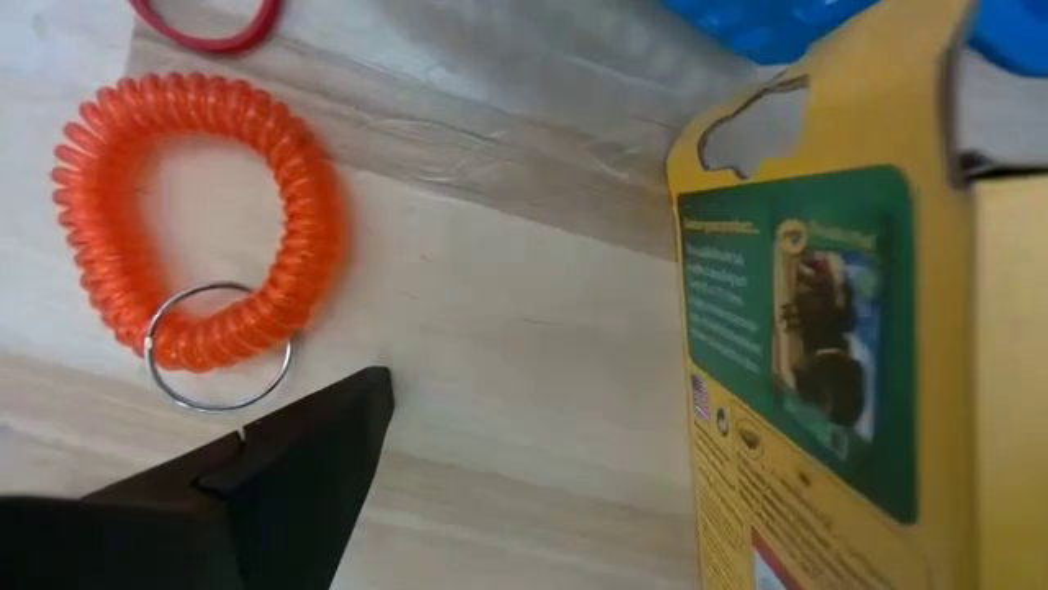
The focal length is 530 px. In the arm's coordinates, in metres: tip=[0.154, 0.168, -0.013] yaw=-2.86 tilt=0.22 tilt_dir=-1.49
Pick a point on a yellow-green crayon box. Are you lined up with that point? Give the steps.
Yellow-green crayon box: pixel (845, 392)
Where the gripper would land: (574, 382)
Gap right in the image ≈ 0.022 m
Gap up in the image ≈ 0.015 m
Image right, in the arm's axes = (cos(yaw), sin(yaw)) = (cos(-2.86), sin(-2.86)) = (-0.961, -0.278)
Image up, in the arm's axes = (-sin(yaw), cos(yaw)) = (0.278, -0.961)
Move = gap right · image right + gap up · image up = 0.022 · (-0.961, -0.278) + 0.015 · (0.278, -0.961) = (-0.017, -0.021) m
New position = tip + move = (0.154, 0.168) + (-0.017, -0.021) = (0.137, 0.147) m
Distance to move = √((-0.017)² + (-0.021)²) = 0.027 m
Lined up (within 0.02 m)? 0.027 ≥ 0.02, so no
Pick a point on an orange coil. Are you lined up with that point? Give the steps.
Orange coil: pixel (154, 107)
Where the gripper would land: (574, 382)
Gap right in the image ≈ -0.077 m
Gap up in the image ≈ 0.054 m
Image right, in the arm's axes = (cos(yaw), sin(yaw)) = (cos(-2.86), sin(-2.86)) = (-0.961, -0.278)
Image up, in the arm's axes = (-sin(yaw), cos(yaw)) = (0.278, -0.961)
Move = gap right · image right + gap up · image up = -0.077 · (-0.961, -0.278) + 0.054 · (0.278, -0.961) = (0.089, -0.030) m
New position = tip + move = (0.154, 0.168) + (0.089, -0.030) = (0.243, 0.138) m
Distance to move = √(0.089² + (-0.030)²) = 0.094 m
Lined up (within 0.02 m)? 0.094 ≥ 0.02, so no
